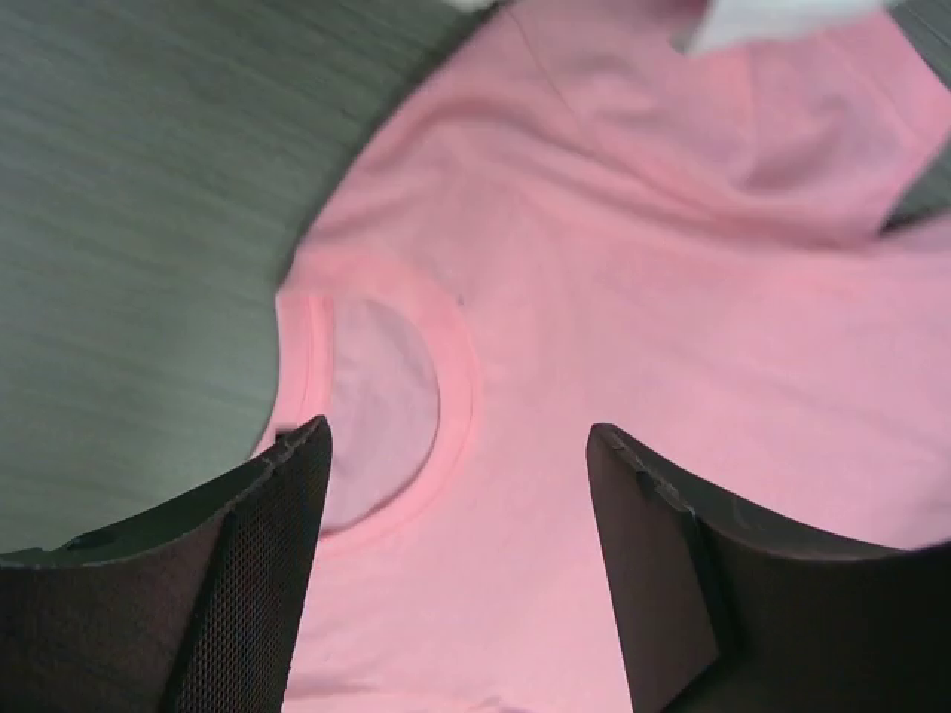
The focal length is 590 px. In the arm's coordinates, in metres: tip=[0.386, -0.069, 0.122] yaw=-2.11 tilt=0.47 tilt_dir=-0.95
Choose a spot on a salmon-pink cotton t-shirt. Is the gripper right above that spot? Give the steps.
Salmon-pink cotton t-shirt: at (602, 226)
Spot straight below the gripper: (413, 290)
Error right in the picture ~ 0.083 m
Error up in the picture ~ 0.024 m
Picture right, in the arm's axes = (cos(yaw), sin(yaw)) = (cos(-2.11), sin(-2.11)) = (-0.513, -0.858)
Picture up, in the arm's axes = (-sin(yaw), cos(yaw)) = (0.858, -0.513)
Move = error right * picture right + error up * picture up = 0.083 * (-0.513, -0.858) + 0.024 * (0.858, -0.513) = (-0.022, -0.084) m
New position = tip + move = (0.386, -0.069) + (-0.022, -0.084) = (0.364, -0.153) m
Distance to move = sqrt((-0.022)**2 + (-0.084)**2) = 0.087 m
Lined up (within 0.02 m)? 0.087 >= 0.02, so no
